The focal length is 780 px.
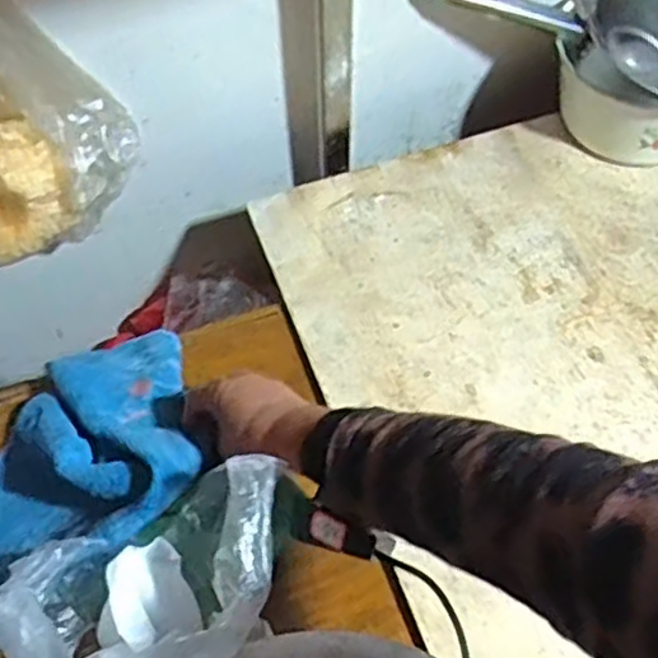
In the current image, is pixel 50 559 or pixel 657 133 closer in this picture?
pixel 50 559

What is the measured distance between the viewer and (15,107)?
2.341 feet

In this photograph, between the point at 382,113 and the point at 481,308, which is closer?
the point at 481,308

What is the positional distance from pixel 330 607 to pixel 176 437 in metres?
0.188

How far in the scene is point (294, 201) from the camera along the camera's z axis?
85.7cm

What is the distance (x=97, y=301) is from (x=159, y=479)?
55.8cm

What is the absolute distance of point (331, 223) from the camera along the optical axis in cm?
83.9

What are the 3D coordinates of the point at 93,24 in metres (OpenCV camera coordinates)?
(-0.208, -0.269, 0.721)

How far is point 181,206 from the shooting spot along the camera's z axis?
963 mm

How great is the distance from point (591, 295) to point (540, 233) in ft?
0.291

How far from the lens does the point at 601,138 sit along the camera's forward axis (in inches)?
34.05

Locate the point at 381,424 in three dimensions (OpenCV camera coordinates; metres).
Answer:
(0.032, 0.058, 0.475)

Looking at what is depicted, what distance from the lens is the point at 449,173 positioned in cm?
87.2

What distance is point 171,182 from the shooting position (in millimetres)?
925

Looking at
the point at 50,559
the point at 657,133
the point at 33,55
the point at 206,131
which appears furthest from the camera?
the point at 206,131

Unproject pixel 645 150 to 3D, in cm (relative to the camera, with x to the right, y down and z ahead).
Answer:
(34.0, -19.1, 83.2)

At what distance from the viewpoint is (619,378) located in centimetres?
72.4

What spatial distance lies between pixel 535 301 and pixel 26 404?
49.3 cm

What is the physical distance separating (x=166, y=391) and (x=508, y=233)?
38.6 centimetres

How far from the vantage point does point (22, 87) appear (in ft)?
2.339

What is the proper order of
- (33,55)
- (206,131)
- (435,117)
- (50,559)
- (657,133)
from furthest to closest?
(435,117)
(206,131)
(657,133)
(33,55)
(50,559)

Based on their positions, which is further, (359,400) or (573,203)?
(573,203)
